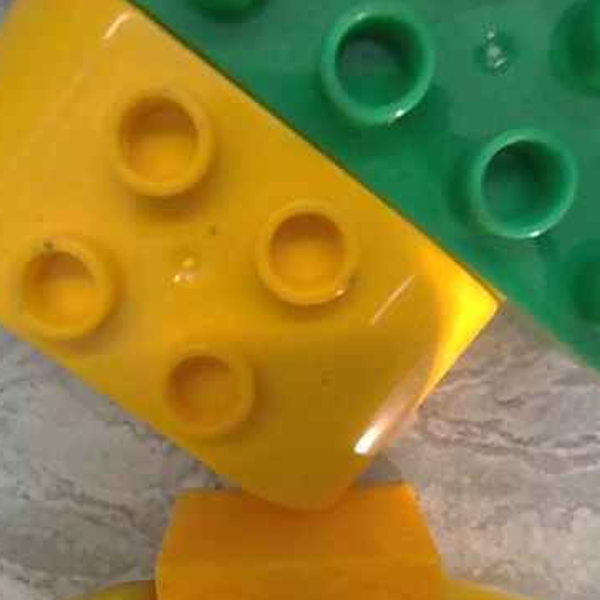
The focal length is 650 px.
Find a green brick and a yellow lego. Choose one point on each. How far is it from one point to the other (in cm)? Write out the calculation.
Green brick: pixel (584, 128), depth ≈ 5.7 cm
Yellow lego: pixel (108, 198), depth ≈ 5.9 cm
Offset in the image plane ≈ 4.3 cm
Depth offset = 5.9 - 5.7 = 0.2 cm
Distance = √(offset in the image plane² + depth offset²) = √(4.3² + 0.2²) = 4.3 cm
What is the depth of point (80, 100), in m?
0.06
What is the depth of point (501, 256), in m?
0.06
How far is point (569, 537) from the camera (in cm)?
9.0
